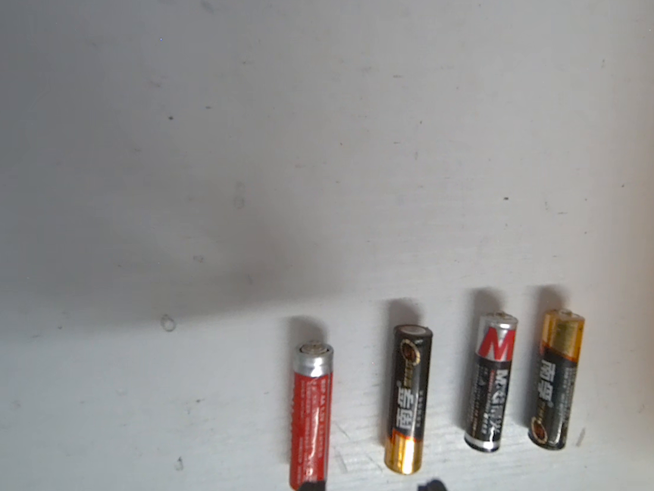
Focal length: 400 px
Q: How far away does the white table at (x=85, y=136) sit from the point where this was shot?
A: about 13.4 centimeters
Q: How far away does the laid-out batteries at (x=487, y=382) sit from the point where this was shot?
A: about 13.6 centimeters
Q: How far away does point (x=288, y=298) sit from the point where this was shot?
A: about 14.1 centimeters
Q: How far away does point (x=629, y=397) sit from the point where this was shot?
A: about 15.2 centimeters
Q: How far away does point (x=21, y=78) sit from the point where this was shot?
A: about 13.2 centimeters
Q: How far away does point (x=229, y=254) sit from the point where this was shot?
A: about 13.9 centimeters
